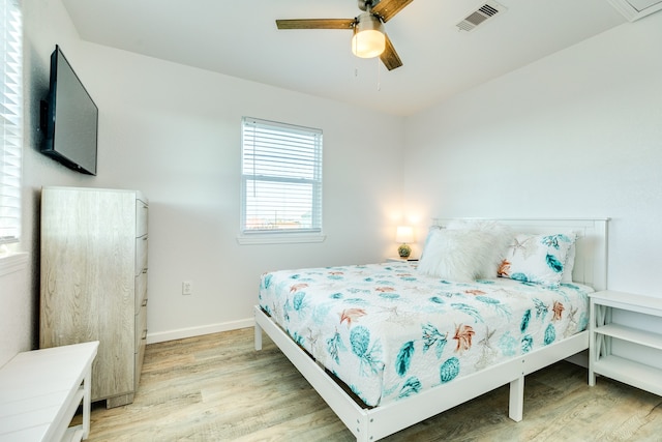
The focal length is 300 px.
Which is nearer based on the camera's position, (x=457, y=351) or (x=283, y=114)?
(x=457, y=351)

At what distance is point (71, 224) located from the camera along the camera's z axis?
1.61m

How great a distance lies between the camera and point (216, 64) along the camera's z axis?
2.75m

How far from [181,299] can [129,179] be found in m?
1.16

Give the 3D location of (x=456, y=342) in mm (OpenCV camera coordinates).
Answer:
(581, 560, 1374)

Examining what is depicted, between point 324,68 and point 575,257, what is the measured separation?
8.76ft

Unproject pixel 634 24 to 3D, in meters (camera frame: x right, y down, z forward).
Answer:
(2.12, -1.37, 2.08)

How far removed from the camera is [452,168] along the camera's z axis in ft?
11.2

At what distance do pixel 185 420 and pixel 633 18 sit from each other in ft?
12.5

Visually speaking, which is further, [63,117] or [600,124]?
[600,124]

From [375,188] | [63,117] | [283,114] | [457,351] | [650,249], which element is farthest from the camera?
[375,188]

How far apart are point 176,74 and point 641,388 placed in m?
4.18

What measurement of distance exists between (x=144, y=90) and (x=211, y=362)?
238 centimetres

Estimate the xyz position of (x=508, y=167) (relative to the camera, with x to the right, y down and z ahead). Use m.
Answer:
(1.71, -0.52, 2.86)

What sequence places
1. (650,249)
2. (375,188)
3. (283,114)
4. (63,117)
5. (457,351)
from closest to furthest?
(457,351)
(63,117)
(650,249)
(283,114)
(375,188)

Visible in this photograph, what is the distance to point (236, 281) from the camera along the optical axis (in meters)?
3.02

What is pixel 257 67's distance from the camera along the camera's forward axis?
279 centimetres

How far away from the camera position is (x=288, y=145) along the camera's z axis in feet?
10.7

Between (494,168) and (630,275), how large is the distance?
4.44ft

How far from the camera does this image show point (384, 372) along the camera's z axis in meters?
1.16

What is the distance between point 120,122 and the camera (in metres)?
2.54

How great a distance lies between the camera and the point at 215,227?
9.53 ft

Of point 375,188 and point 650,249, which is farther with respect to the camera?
point 375,188
